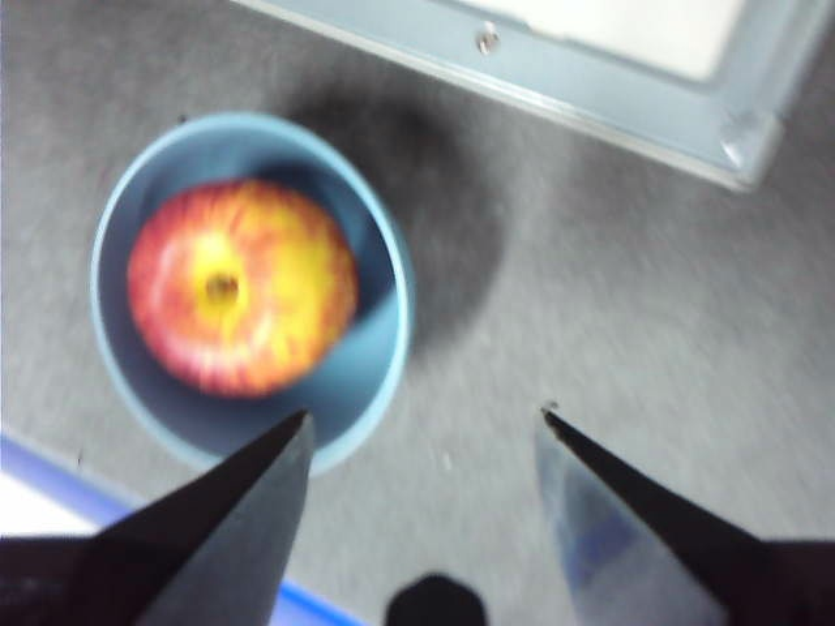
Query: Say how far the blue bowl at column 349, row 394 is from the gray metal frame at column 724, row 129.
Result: 16.2 cm
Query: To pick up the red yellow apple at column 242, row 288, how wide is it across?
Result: 7.4 cm
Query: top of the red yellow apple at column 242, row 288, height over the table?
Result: 6.5 cm
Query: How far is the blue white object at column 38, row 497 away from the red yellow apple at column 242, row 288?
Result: 21.6 cm
